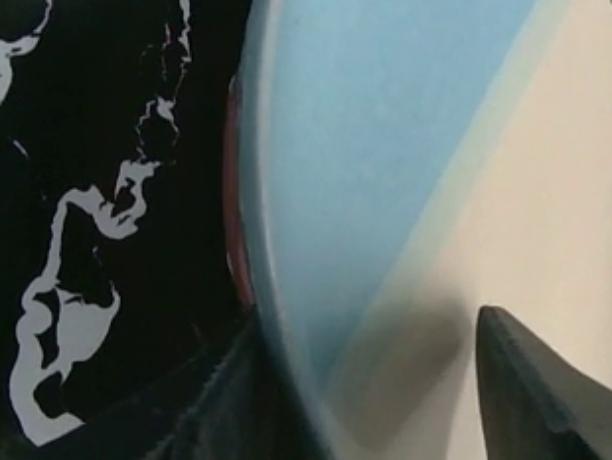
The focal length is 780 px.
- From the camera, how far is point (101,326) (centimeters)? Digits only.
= 19.1
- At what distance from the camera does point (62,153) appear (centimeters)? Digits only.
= 18.8
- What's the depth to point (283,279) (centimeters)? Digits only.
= 12.2
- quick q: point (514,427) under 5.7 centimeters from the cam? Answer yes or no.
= No
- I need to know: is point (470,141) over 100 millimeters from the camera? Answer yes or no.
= Yes
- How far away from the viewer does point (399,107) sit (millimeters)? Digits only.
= 144
